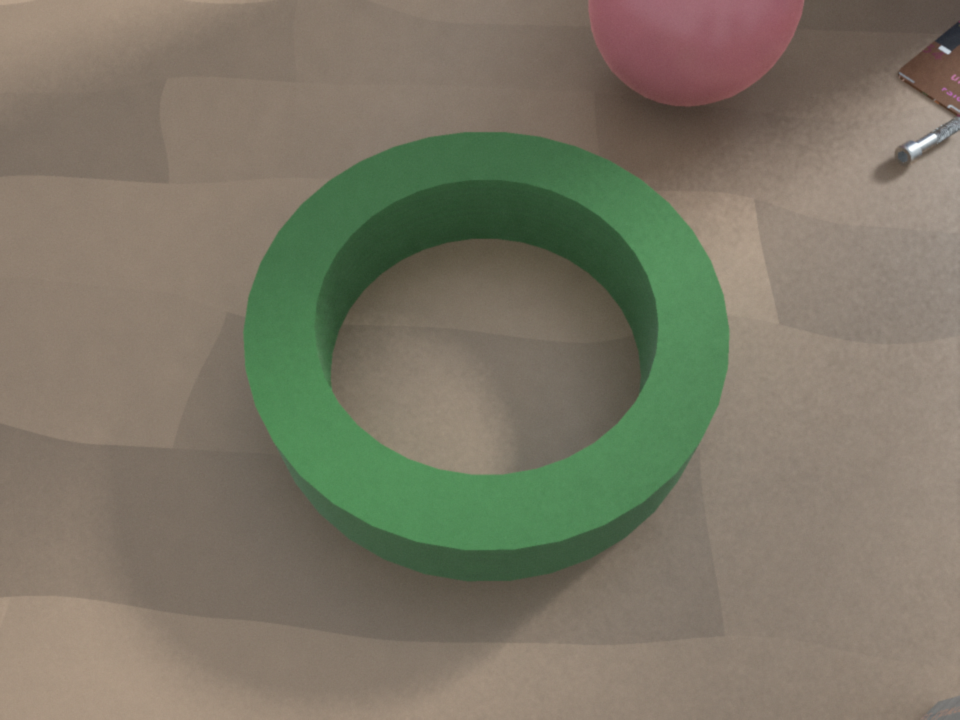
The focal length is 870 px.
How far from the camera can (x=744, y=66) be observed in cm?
22.2

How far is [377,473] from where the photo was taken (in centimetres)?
17.5

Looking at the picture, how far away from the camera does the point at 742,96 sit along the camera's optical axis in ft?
0.84

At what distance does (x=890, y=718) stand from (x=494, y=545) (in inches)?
3.47

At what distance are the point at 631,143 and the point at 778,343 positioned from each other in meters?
0.07

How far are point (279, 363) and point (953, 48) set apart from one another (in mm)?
224

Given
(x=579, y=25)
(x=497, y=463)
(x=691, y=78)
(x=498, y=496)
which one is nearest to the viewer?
(x=498, y=496)

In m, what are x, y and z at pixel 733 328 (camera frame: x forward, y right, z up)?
(0.219, 0.064, 0.008)

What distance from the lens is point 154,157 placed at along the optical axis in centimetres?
24.5

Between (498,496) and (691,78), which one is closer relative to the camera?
(498,496)

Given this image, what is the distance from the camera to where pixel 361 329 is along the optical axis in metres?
0.22

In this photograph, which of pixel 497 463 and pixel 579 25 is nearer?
pixel 497 463

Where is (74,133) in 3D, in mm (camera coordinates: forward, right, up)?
(249, -116, 65)

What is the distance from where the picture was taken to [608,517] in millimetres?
170

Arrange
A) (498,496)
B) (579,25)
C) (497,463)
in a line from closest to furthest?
1. (498,496)
2. (497,463)
3. (579,25)

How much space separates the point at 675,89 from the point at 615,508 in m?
0.12

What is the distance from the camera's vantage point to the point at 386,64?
0.862ft

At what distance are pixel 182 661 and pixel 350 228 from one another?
101 millimetres

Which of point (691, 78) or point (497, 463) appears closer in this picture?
point (497, 463)

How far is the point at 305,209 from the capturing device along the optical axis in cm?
20.6

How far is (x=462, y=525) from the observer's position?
170mm

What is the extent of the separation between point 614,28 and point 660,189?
0.04 meters

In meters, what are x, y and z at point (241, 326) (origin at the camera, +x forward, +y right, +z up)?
(0.219, -0.060, 0.008)
